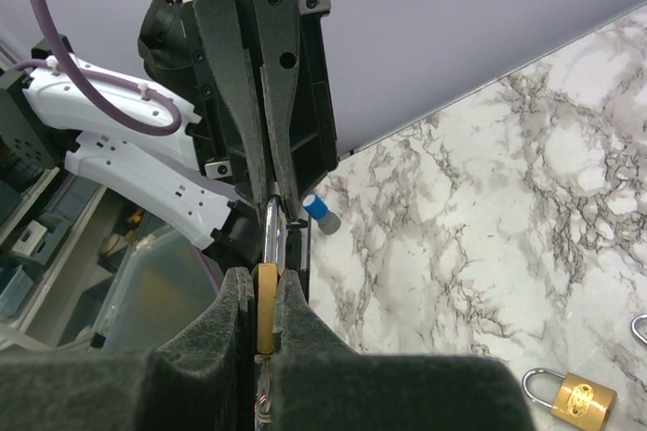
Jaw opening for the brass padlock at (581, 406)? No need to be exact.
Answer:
4 centimeters
